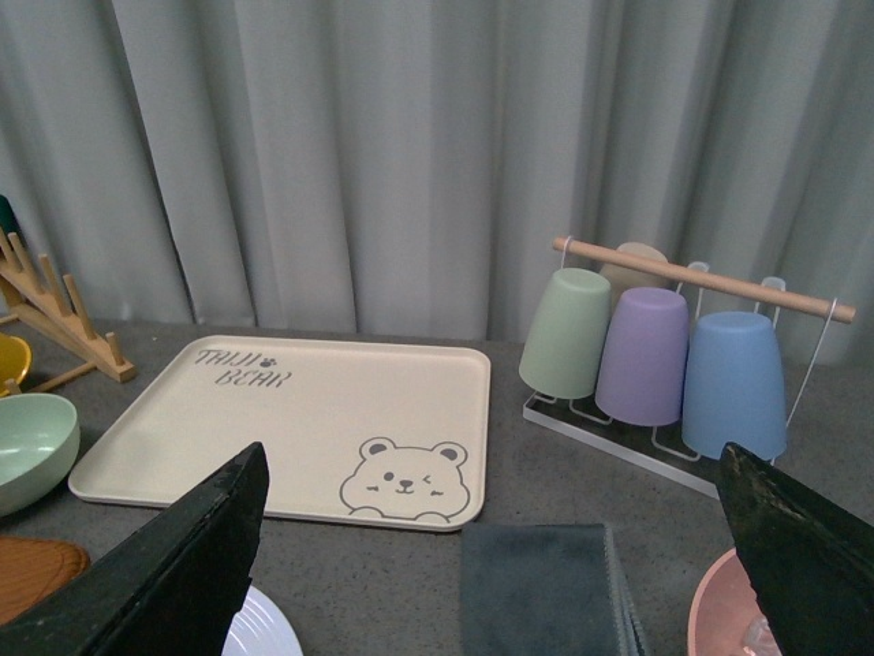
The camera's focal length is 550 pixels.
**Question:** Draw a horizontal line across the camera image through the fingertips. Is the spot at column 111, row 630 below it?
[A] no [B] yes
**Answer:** B

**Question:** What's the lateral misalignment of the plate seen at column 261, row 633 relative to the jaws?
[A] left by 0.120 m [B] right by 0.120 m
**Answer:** A

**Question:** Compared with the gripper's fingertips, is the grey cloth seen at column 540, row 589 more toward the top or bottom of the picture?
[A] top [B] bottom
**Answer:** B

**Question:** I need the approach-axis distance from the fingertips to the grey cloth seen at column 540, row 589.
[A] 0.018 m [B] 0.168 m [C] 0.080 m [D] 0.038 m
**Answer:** B

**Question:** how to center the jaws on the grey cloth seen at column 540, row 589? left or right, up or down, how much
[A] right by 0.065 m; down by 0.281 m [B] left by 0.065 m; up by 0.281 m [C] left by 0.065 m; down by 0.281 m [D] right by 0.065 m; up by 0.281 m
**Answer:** A

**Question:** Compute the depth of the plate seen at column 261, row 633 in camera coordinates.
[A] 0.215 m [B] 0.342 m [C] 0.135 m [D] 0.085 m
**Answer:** B

